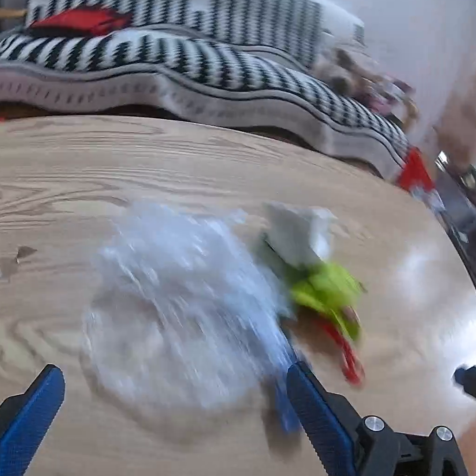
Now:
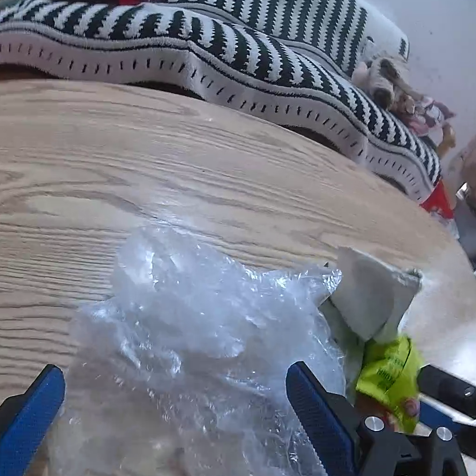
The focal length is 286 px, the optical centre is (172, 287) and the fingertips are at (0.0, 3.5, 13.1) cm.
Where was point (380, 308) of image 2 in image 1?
[296, 239]
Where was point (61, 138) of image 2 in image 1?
[67, 162]
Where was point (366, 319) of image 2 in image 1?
[290, 250]
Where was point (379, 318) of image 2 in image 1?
[297, 246]
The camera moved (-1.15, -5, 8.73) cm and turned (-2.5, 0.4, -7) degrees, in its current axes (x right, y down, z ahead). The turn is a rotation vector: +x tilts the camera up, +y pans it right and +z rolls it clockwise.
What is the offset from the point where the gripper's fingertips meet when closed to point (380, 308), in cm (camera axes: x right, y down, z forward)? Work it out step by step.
In image 1: (296, 239)
Lens distortion: too large to triangulate
Depth ≈ 13.7 cm
Right of the camera ≈ 12.4 cm
Down from the camera ≈ 1.3 cm
Offset = (right, down, depth) − fingertips = (12.4, 1.3, 13.7) − (0.0, 3.5, 13.1) = (12.4, -2.2, 0.6) cm
Between the fingers? no
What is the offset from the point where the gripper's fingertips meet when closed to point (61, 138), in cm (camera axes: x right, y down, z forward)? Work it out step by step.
In image 1: (67, 162)
Lens distortion: too large to triangulate
Depth ≈ 21.5 cm
Right of the camera ≈ -9.9 cm
Down from the camera ≈ -13.2 cm
Offset = (right, down, depth) − fingertips = (-9.9, -13.2, 21.5) − (0.0, 3.5, 13.1) = (-9.9, -16.7, 8.4) cm
Between the fingers? no
